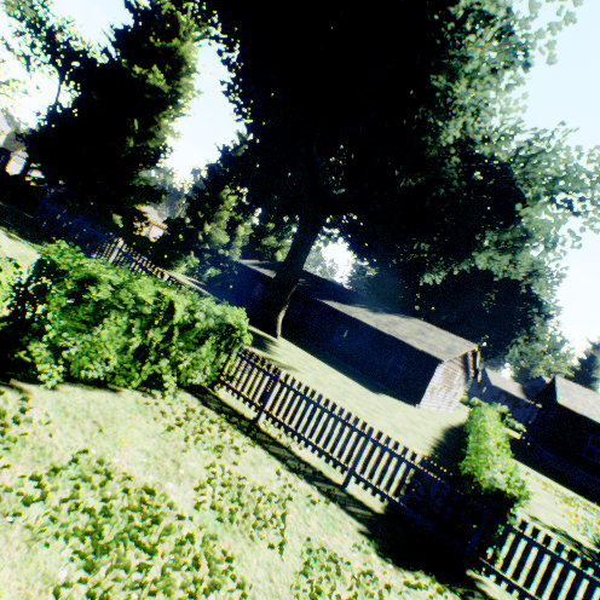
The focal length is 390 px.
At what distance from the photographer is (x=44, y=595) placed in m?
3.42

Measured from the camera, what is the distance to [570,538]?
12839 millimetres

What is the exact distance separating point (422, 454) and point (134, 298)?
11.9 metres

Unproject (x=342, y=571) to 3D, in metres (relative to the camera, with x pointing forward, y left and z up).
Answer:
(5.61, -0.61, -3.80)

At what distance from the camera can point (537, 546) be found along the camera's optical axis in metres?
6.85

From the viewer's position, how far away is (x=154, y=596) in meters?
3.89

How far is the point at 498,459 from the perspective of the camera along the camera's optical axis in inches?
390

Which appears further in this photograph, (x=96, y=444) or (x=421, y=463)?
(x=421, y=463)

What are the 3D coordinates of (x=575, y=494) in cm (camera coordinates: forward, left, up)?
(2249, -1590, -1116)

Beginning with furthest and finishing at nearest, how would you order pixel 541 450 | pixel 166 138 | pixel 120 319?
pixel 166 138
pixel 541 450
pixel 120 319

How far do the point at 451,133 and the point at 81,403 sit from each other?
53.2 feet

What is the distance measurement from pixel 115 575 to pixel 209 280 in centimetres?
3890

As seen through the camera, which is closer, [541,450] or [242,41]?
[242,41]

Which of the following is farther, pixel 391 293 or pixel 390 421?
pixel 391 293

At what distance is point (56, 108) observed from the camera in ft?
111

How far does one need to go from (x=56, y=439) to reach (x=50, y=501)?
1.22m

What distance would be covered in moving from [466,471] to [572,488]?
23.0 metres

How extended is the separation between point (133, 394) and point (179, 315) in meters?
1.80

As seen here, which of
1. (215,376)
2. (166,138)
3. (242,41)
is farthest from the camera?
(166,138)

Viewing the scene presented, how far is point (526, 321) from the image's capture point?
133 ft

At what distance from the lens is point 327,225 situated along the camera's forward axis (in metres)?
32.6

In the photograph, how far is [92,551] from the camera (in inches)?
158

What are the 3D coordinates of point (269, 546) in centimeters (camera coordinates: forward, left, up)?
(535, 40, -328)
